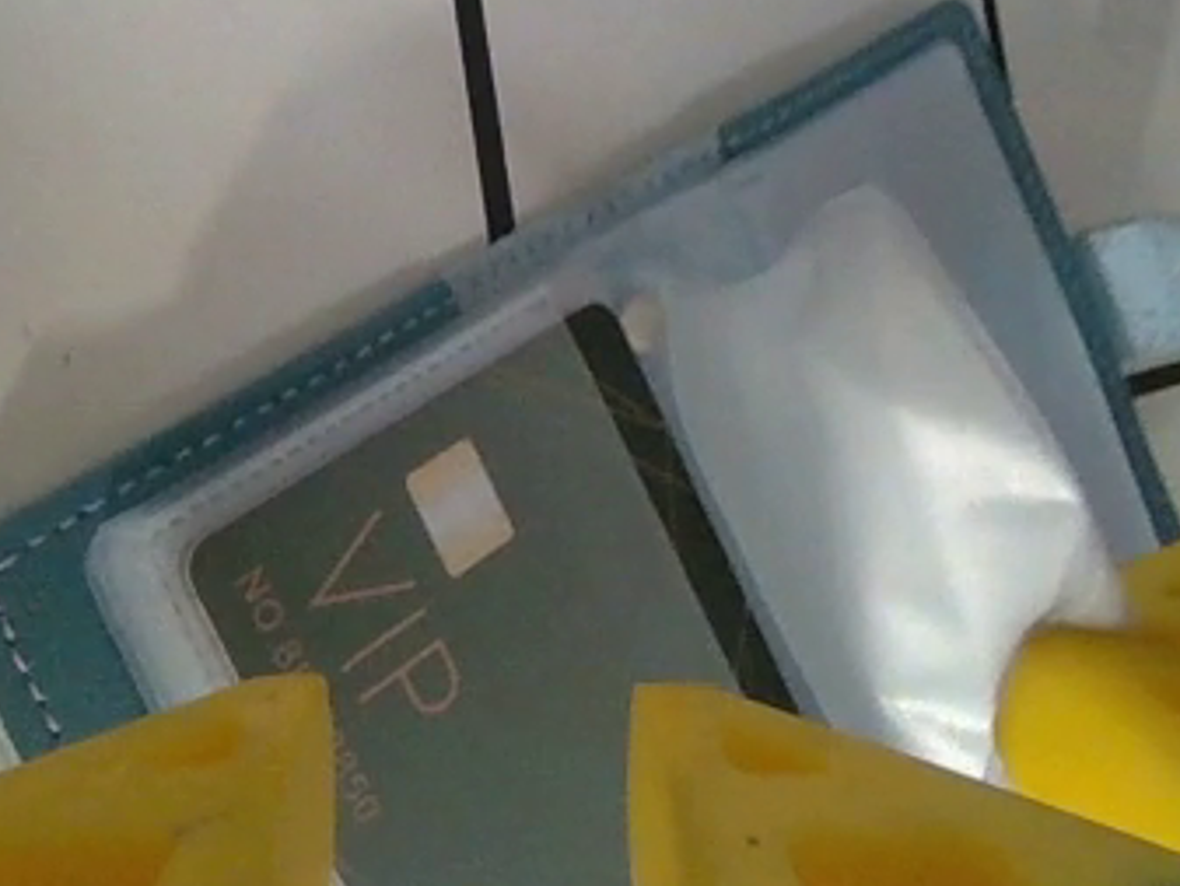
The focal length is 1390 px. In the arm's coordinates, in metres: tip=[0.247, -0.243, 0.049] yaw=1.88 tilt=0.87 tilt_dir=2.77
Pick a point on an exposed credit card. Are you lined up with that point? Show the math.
Exposed credit card: at (463, 607)
Spot straight below the gripper: (249, 693)
Error right in the image ≈ 0.022 m
Error up in the image ≈ 0.007 m
Image right, in the arm's axes = (cos(yaw), sin(yaw)) = (cos(1.88), sin(1.88)) = (-0.304, 0.953)
Image up, in the arm's axes = (-sin(yaw), cos(yaw)) = (-0.953, -0.304)
Move = error right * image right + error up * image up = 0.022 * (-0.304, 0.953) + 0.007 * (-0.953, -0.304) = (-0.013, 0.019) m
Goal = tip + move = (0.247, -0.243) + (-0.013, 0.019) = (0.234, -0.224) m
Distance to move = sqrt((-0.013)^2 + 0.019^2) = 0.023 m
Lined up (within 0.02 m)? 0.023 >= 0.02, so no
